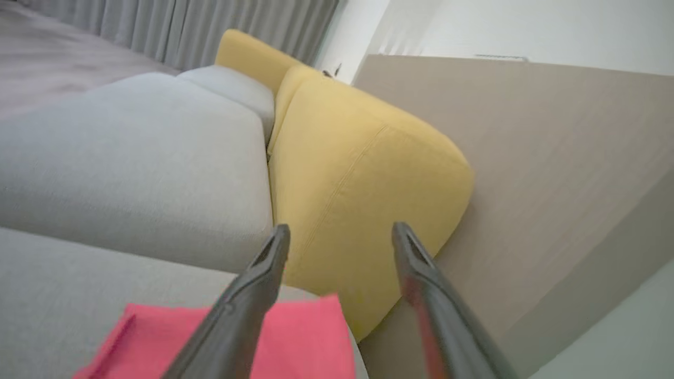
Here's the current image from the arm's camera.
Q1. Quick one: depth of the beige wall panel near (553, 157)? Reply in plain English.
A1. 0.44 m, roughly.

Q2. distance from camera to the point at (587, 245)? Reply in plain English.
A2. Roughly 0.36 m from the viewpoint.

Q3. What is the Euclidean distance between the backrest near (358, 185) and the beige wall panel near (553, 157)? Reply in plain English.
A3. approx 0.34 m

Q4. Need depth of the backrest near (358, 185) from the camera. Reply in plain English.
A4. About 0.45 m from the camera.

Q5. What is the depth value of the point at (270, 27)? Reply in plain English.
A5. Close to 2.88 m.

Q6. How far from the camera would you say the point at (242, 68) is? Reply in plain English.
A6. Its depth is about 2.32 m.

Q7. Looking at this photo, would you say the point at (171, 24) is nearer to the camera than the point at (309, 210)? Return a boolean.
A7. False

